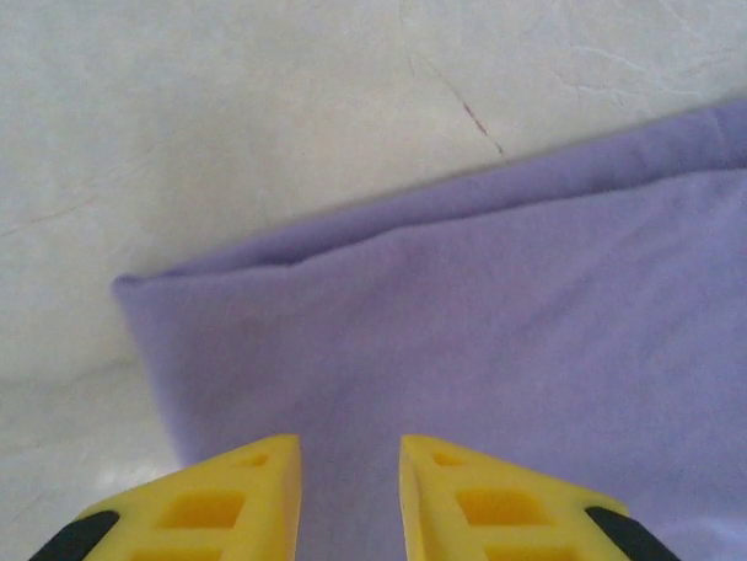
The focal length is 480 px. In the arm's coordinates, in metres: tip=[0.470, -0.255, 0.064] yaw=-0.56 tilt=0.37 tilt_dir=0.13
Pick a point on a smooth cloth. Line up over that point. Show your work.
Smooth cloth: pixel (477, 337)
Where the gripper would land: (306, 376)
Error right in the picture ~ 0.051 m
Error up in the picture ~ 0.006 m
Picture right, in the arm's axes = (cos(yaw), sin(yaw)) = (cos(-0.56), sin(-0.56)) = (0.847, -0.531)
Picture up, in the arm's axes = (-sin(yaw), cos(yaw)) = (0.531, 0.847)
Move = error right * picture right + error up * picture up = 0.051 * (0.847, -0.531) + 0.006 * (0.531, 0.847) = (0.046, -0.022) m
Target = tip + move = (0.470, -0.255) + (0.046, -0.022) = (0.516, -0.277) m
Distance to move = sqrt(0.046**2 + (-0.022)**2) = 0.051 m
Lined up to begin with (within 0.02 m)? 0.051 >= 0.02, so no
